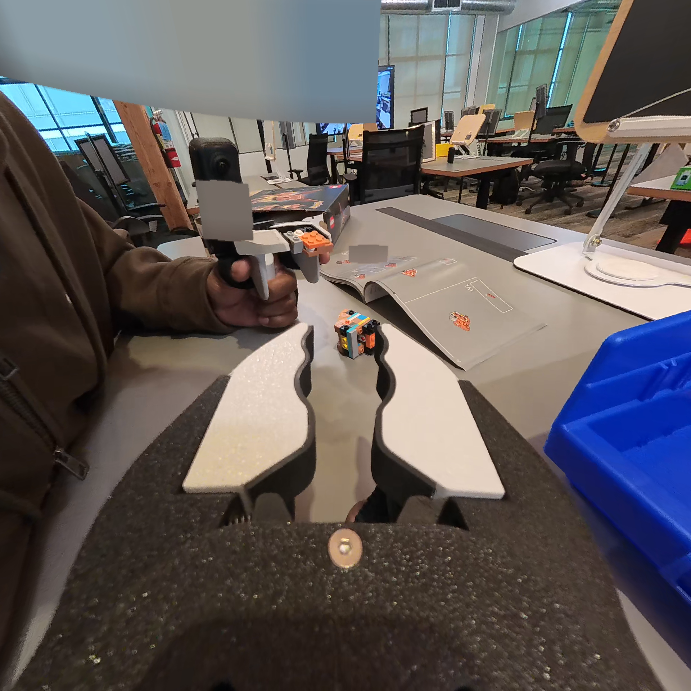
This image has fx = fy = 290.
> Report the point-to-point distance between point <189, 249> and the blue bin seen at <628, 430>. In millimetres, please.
~766 millimetres
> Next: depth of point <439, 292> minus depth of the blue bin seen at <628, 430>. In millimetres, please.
~163 millimetres
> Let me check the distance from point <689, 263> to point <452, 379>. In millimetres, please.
~538 millimetres
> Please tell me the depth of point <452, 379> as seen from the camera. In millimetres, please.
~95 millimetres
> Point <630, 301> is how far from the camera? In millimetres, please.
~329 millimetres
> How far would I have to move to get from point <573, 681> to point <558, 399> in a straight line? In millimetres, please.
~245 millimetres
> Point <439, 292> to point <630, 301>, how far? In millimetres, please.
~214 millimetres
